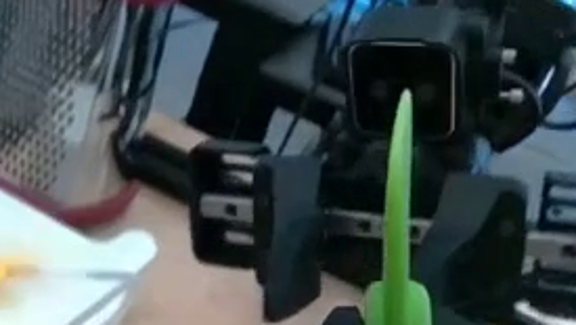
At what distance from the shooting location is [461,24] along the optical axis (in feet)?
0.893

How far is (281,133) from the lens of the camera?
39.85 inches

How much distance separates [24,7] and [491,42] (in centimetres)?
36.0

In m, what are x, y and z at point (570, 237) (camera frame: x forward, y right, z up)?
(0.249, 0.107, -0.029)

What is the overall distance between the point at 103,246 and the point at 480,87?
0.881ft

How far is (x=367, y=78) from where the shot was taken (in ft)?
0.915

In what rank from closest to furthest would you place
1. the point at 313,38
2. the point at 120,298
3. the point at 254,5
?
the point at 120,298 < the point at 254,5 < the point at 313,38

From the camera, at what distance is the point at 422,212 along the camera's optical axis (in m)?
0.271

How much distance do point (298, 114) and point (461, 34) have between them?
0.712 meters

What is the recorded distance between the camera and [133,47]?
1.706ft

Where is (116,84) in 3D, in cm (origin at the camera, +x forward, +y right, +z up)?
(52.6, -12.9, 5.8)

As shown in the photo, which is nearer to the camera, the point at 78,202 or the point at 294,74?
the point at 78,202

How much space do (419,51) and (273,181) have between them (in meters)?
0.076

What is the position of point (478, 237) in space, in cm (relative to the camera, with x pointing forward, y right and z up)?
(23.4, 6.7, -2.7)

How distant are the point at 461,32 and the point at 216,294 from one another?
34.0cm

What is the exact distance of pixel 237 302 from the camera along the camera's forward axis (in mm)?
540

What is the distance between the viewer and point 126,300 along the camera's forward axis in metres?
0.406

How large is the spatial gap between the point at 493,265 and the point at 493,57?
87 mm

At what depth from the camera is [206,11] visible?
3.229ft

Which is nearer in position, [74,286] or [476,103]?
[476,103]

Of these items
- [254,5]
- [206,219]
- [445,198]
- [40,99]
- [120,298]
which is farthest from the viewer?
[254,5]

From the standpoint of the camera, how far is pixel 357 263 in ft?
0.949

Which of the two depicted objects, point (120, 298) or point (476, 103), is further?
point (120, 298)
